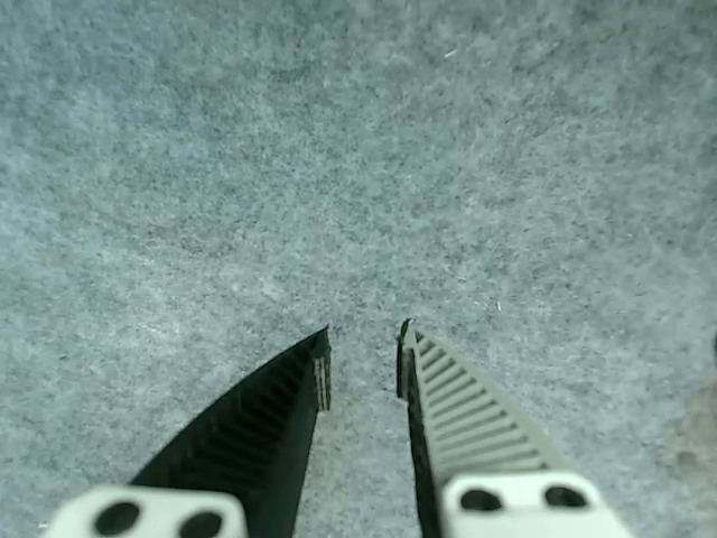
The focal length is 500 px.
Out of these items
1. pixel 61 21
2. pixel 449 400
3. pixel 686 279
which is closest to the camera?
pixel 449 400

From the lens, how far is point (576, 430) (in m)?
0.169

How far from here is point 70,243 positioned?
0.478ft

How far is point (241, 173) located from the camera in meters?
0.138

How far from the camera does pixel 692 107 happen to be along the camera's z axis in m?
0.131

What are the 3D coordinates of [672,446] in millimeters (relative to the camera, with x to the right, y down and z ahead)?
(106, 60, 171)

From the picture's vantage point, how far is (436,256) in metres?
0.146

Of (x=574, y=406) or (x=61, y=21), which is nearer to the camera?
(x=61, y=21)

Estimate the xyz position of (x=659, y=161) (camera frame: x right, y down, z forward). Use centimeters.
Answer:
(8.1, -2.9, 13.7)

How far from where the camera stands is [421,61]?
12.8 cm

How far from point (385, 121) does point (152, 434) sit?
0.415 feet

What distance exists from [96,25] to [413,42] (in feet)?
0.257

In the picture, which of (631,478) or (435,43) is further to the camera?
(631,478)

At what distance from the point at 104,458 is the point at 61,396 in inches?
1.08

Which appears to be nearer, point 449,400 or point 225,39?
point 449,400

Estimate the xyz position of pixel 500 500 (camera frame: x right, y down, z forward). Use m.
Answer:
(0.021, 0.034, 0.074)

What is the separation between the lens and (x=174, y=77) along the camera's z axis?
12.9 centimetres

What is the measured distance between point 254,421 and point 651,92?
0.125 metres

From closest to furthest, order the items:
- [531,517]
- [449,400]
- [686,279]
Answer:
[531,517] < [449,400] < [686,279]

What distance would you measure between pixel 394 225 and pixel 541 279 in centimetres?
4.6

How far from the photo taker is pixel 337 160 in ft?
0.449

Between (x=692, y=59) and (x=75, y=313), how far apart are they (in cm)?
18.4

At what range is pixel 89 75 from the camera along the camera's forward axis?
12.9cm
